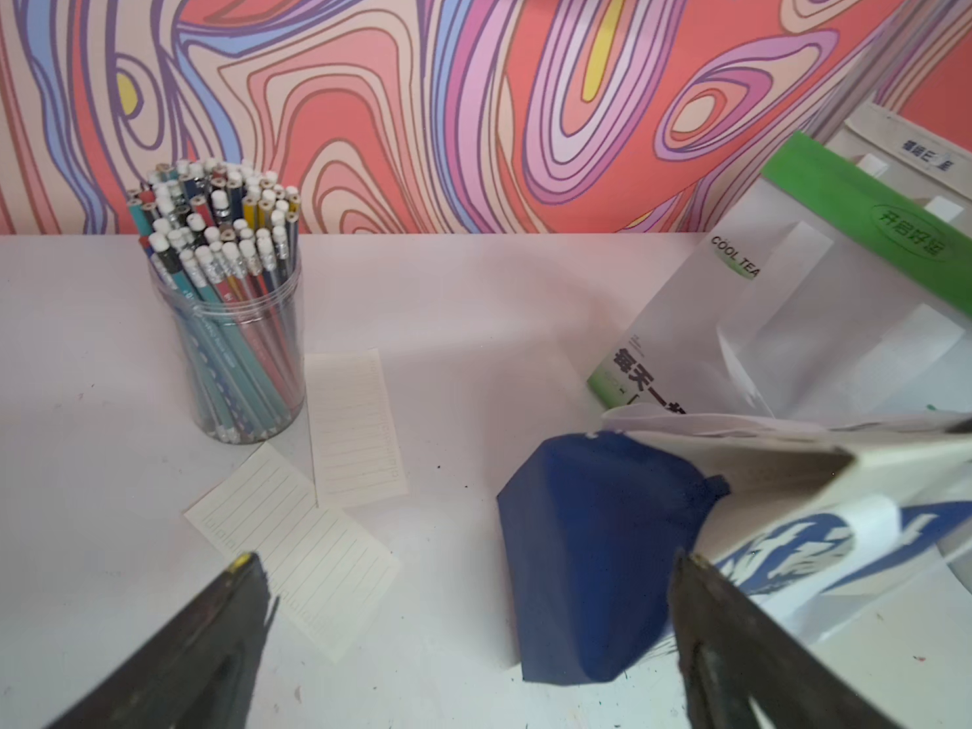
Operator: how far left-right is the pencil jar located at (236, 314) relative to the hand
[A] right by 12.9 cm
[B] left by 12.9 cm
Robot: [B]
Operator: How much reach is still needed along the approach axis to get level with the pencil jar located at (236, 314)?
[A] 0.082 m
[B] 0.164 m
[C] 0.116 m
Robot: [B]
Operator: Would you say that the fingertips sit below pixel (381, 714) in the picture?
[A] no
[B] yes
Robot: [A]
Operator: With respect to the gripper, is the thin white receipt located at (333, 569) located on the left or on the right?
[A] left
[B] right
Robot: [A]
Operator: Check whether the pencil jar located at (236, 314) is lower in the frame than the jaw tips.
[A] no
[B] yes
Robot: [A]
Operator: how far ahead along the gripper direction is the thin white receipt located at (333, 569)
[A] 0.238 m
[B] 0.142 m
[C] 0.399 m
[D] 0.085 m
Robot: [B]
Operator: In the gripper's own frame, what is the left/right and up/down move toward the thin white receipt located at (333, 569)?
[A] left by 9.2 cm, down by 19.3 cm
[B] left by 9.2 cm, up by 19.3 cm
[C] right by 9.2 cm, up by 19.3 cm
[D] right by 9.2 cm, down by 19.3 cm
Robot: [A]
